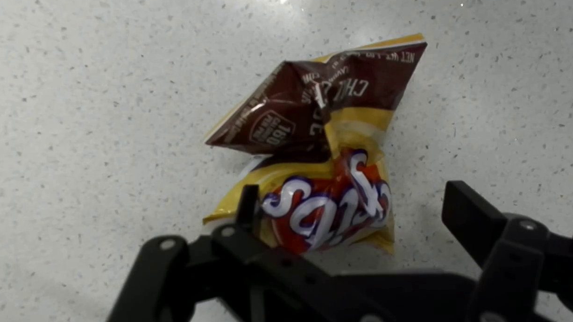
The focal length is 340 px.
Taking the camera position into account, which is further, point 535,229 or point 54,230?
point 54,230

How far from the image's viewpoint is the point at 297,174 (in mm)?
170

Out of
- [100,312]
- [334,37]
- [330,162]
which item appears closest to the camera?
[330,162]

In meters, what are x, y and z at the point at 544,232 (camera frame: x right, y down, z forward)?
(0.081, 0.022, 0.107)

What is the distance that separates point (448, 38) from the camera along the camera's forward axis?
202 mm

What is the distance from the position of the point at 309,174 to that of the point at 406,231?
89 millimetres

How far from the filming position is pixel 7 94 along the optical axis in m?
0.213

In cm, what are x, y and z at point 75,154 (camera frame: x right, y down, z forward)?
(-13.4, -0.4, 21.7)

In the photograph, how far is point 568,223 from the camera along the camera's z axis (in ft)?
0.704

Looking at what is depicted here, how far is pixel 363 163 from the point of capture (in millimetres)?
180

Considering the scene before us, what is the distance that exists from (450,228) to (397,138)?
0.072 metres

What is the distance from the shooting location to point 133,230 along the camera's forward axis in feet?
0.731

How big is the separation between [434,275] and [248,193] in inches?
3.12

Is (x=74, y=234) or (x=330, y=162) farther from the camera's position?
(x=74, y=234)

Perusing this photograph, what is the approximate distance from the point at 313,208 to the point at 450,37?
0.134 metres

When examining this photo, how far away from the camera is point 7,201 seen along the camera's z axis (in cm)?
22.2

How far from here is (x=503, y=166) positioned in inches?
8.31

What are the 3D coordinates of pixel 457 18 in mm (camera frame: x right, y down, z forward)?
(102, -85, 201)

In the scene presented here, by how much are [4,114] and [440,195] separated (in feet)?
0.916

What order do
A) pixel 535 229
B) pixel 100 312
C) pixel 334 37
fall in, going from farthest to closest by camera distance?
1. pixel 100 312
2. pixel 334 37
3. pixel 535 229

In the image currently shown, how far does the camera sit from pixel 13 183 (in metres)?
0.221

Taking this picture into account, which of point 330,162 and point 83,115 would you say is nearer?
point 330,162

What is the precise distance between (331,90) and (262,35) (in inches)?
3.21
